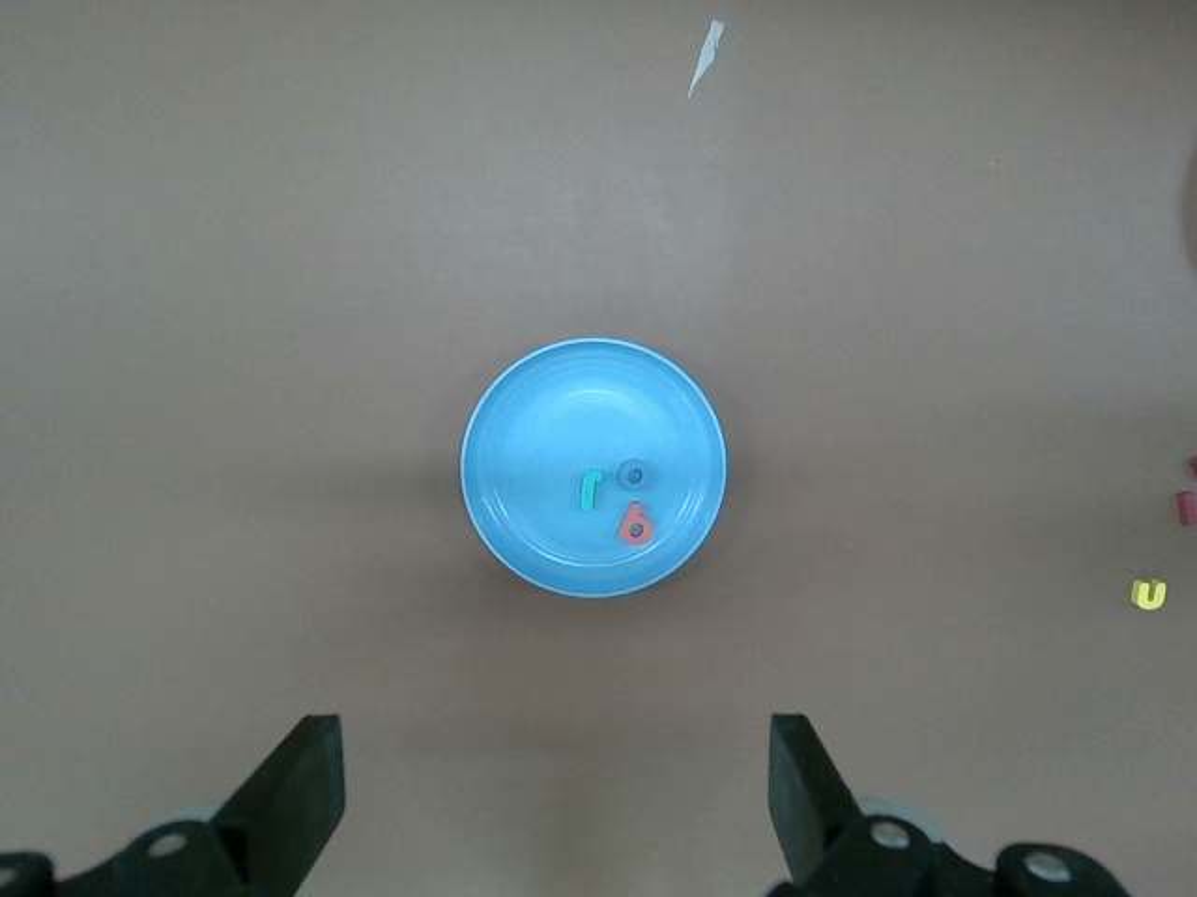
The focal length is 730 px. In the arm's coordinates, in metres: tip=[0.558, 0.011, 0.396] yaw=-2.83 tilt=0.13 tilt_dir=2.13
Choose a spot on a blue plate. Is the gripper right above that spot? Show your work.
Blue plate: pixel (591, 449)
Spot straight below the gripper: (574, 429)
Error right in the image ≈ 0.013 m
Error up in the image ≈ -0.016 m
Image right, in the arm's axes = (cos(yaw), sin(yaw)) = (cos(-2.83), sin(-2.83)) = (-0.952, -0.307)
Image up, in the arm's axes = (-sin(yaw), cos(yaw)) = (0.307, -0.952)
Move = error right × image right + error up × image up = 0.013 × (-0.952, -0.307) + (-0.016) × (0.307, -0.952) = (-0.017, 0.011) m
Target = tip + move = (0.558, 0.011) + (-0.017, 0.011) = (0.541, 0.022) m
Length of the move = √((-0.017)² + 0.011²) = 0.02025 m
Lined up (within 0.02 m)? 0.02025 ≥ 0.02, so no
